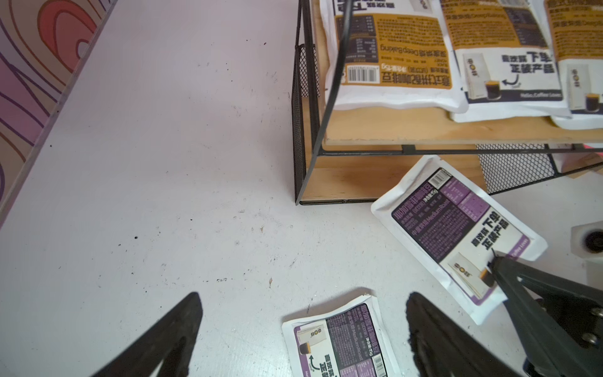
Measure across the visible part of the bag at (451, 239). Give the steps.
Physical span ~ 9.7 cm
Opposite edges: (424, 266), (494, 200)
Span in the image = sqrt((494 - 424)**2 + (266 - 200)**2) = 96 px
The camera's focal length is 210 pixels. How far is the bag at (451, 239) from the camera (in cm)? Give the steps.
Distance from the camera = focal length * physical span / span in the image = 210 * 9.7 / 96 = 21.2 cm
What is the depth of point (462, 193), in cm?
21.1
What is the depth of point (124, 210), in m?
0.270
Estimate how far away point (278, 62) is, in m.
0.354
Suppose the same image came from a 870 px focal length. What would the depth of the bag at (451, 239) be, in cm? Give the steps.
Distance from the camera = focal length * physical span / span in the image = 870 * 9.7 / 96 = 87.9 cm
